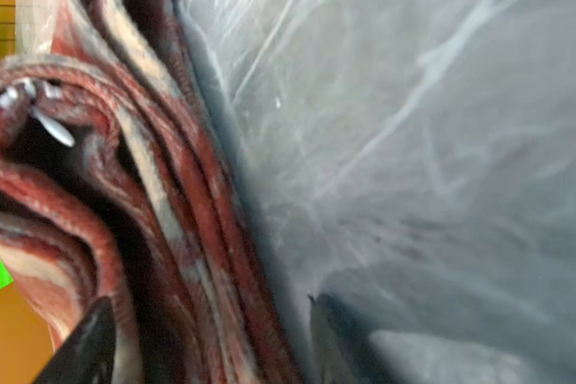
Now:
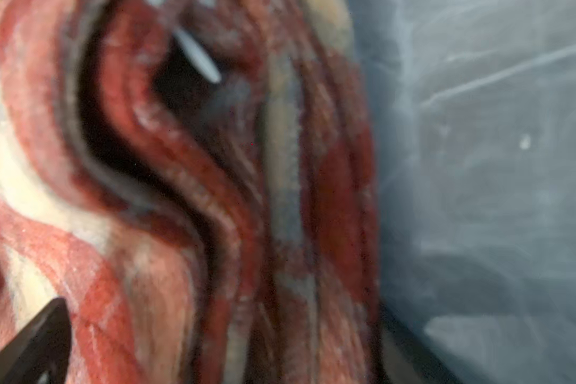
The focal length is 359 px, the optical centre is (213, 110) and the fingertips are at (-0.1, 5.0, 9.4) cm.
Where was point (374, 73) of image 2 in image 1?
[210, 92]
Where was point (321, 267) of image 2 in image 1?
[205, 250]
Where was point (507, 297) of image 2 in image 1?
[311, 222]
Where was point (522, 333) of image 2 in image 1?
[326, 248]
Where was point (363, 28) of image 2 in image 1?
[198, 66]
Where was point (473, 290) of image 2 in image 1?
[296, 226]
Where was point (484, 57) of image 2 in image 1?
[245, 56]
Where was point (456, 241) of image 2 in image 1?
[277, 192]
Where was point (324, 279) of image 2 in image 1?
[208, 259]
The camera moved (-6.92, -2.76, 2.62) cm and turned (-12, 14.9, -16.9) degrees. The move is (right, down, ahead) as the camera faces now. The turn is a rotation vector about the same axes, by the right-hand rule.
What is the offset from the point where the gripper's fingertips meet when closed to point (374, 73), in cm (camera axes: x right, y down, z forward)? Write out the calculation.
Match in image 1: (210, 92)
Lens distortion: small
Corrected for the turn = (210, 92) rotated by (12, -14.9, 16.9) degrees = (131, -1)
Shift in x = 131 − 374 = -243 px
Pixels from centre = 131 − 213 = -82 px
Depth = (focal length × move right − pixels from centre × move ahead) ÷ shift = (359 × (-6.92) − (-82) × 2.62) ÷ (-243) = (-2484.28 − (-214.84)) ÷ (-243) = -2269.44 ÷ (-243) = 9.3 cm
Right of the camera = (x − centre x) × depth ÷ focal length = (374 − 213) × 9.3 ÷ 359 = 4.2 cm
Down from the camera = (y − centre y) × depth ÷ focal length = (73 − 110) × 9.3 ÷ 359 = -1.0 cm
Offset = (right, down, depth) − fingertips = (4.2, -1.0, 9.3) − (-0.1, 5.0, 9.4) = (4.3, -6.0, -0.1) cm
Would the fingertips close on that exact spot? no
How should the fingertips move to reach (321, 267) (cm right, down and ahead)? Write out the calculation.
Match in image 1: (205, 250)
Lens distortion: small
Corrected for the turn = (205, 250) rotated by (12, -14.9, 16.9) degrees = (83, 153)
Shift in x = 83 − 321 = -238 px
Pixels from centre = 83 − 213 = -130 px
Depth = (focal length × move right − pixels from centre × move ahead) ÷ shift = (359 × (-6.92) − (-130) × 2.62) ÷ (-238) = (-2484.28 − (-340.6)) ÷ (-238) = -2143.68 ÷ (-238) = 9.0 cm
Right of the camera ≈ 2.7 cm
Down from the camera ≈ 3.7 cm
Offset = (right, down, depth) − fingertips = (2.7, 3.7, 9.0) − (-0.1, 5.0, 9.4) = (2.8, -1.3, -0.4) cm
Would the fingertips close on that exact spot? maybe
